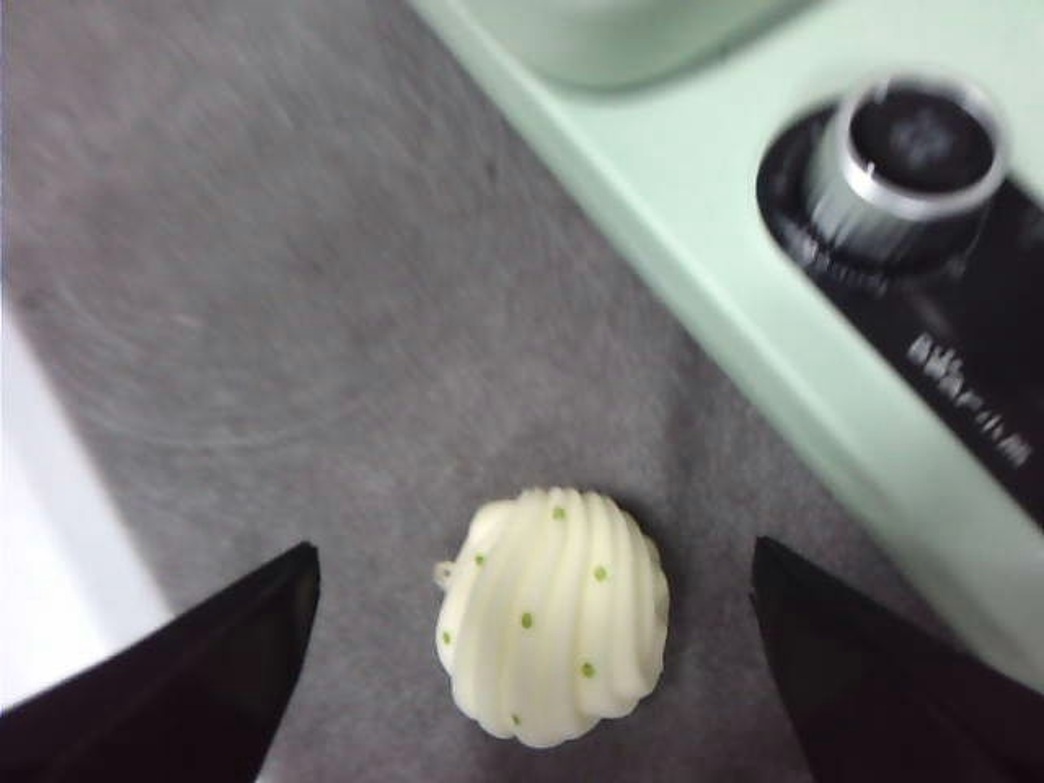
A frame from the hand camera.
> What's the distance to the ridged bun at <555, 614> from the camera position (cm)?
16.1 centimeters
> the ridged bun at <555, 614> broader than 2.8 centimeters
yes
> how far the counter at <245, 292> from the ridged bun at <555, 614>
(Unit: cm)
13.4 centimeters
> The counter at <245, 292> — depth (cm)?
22.1 centimeters
